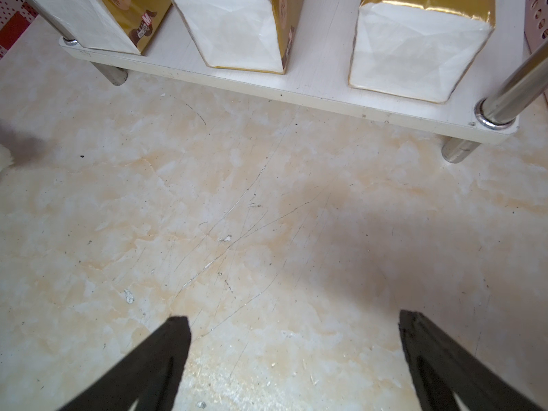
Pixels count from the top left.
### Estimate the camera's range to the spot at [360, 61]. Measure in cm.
about 18.1 cm

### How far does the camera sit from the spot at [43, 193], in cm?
about 32.4 cm

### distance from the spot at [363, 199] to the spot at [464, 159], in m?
about 0.120 m

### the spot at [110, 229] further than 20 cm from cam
yes

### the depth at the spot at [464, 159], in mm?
about 238 mm

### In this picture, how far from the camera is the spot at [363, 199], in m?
about 0.246 m

